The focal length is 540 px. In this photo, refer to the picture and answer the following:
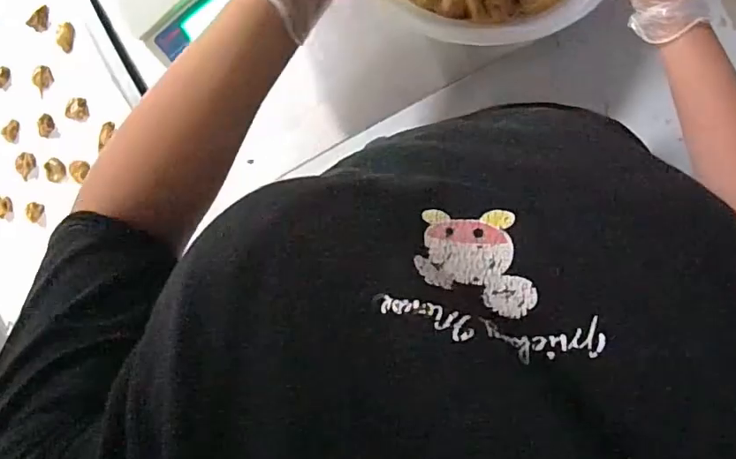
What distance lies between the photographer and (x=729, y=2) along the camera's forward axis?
3.539ft

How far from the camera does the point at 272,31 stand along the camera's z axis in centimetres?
30.7

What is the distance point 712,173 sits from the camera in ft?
0.989

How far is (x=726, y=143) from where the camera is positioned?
0.295 m

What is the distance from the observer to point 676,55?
314mm

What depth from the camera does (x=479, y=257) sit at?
194mm

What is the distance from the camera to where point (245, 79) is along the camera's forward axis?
0.308m

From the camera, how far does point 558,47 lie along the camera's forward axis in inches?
42.70
